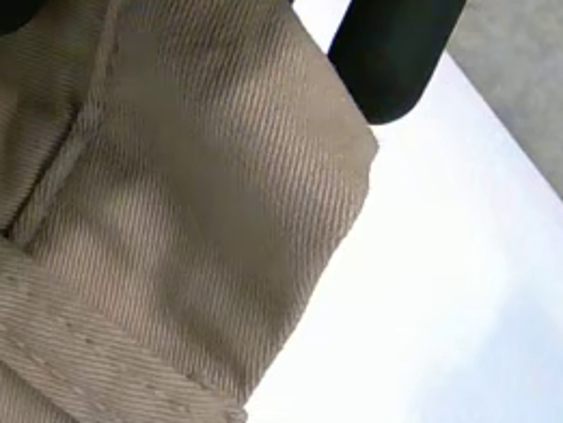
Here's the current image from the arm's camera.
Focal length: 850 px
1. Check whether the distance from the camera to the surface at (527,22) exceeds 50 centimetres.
yes
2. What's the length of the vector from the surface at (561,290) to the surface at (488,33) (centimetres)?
19.6 centimetres
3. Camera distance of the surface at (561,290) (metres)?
About 0.547 metres.
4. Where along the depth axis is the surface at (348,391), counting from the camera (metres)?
Roughly 0.315 metres.
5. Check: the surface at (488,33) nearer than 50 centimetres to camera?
no
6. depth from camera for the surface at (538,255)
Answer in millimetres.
Around 548 millimetres.
